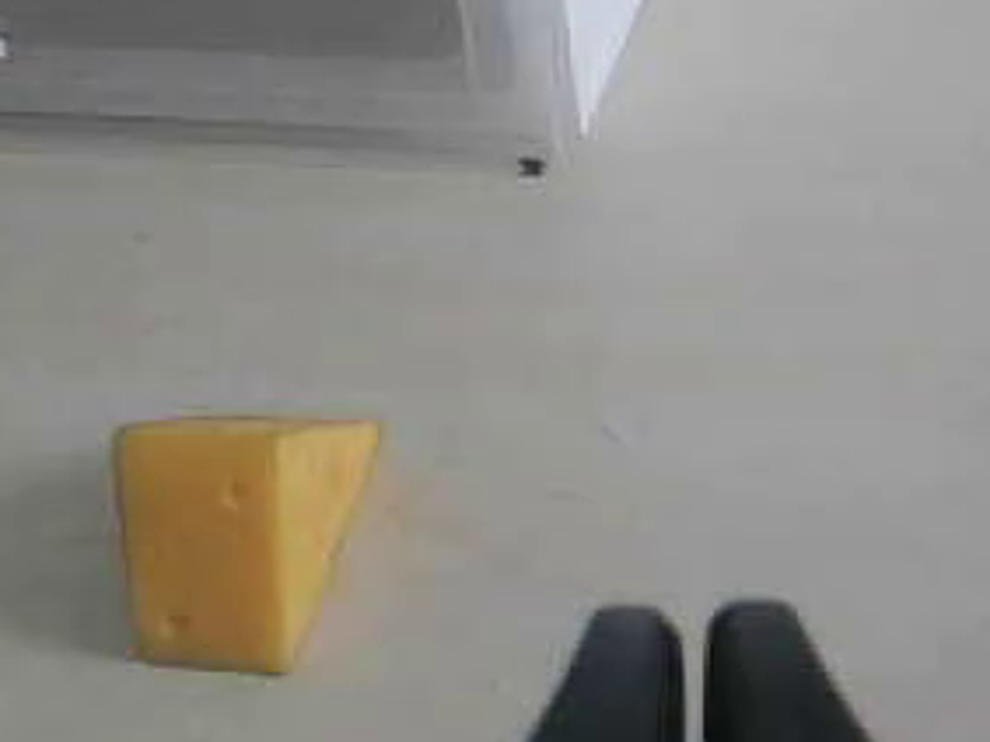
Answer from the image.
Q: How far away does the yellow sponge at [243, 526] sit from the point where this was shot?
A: approx. 33.8 cm
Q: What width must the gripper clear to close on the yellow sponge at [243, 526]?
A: approx. 4.4 cm
